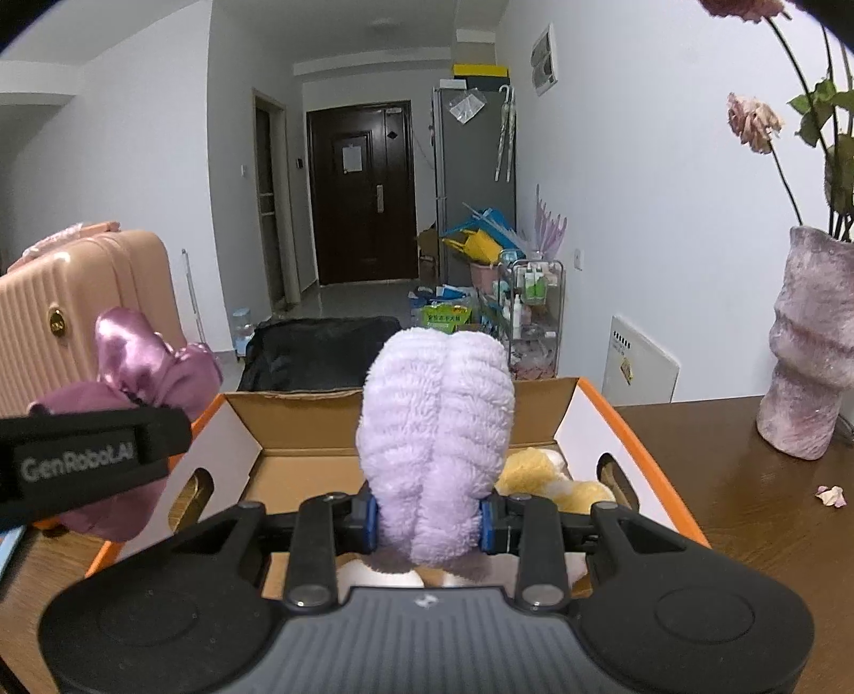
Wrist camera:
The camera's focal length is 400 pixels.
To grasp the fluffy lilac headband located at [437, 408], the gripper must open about 4.5 cm.
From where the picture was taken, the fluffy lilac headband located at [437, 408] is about 12.0 cm away.
